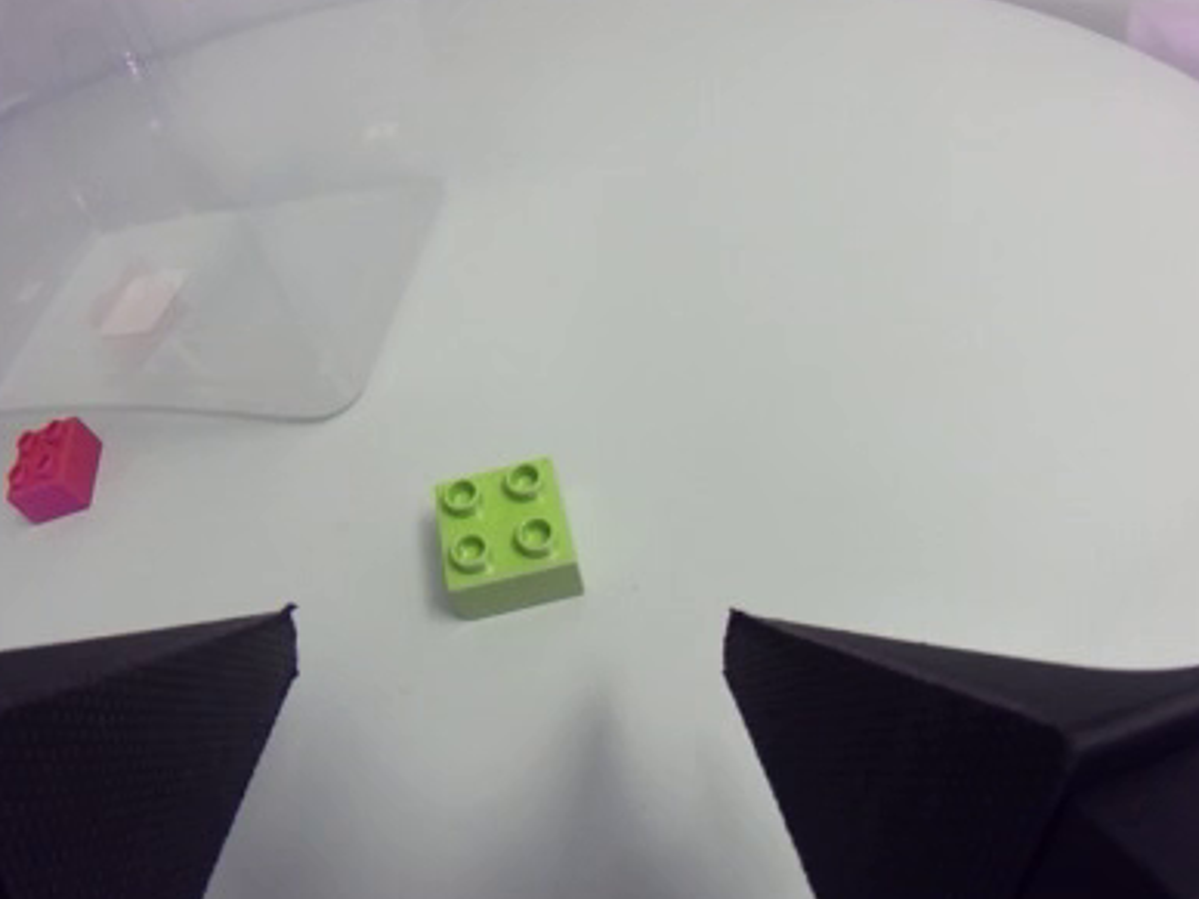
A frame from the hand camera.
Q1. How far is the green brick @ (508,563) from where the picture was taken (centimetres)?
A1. That's 16.5 cm.

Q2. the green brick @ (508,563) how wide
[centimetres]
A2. roughly 3.1 cm

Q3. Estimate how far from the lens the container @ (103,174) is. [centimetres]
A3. I'd say 15.0 cm.

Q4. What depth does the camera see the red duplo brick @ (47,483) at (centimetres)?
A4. The camera is 21.5 cm from the red duplo brick @ (47,483).

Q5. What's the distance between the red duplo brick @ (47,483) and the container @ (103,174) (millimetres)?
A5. The distance is about 124 mm.

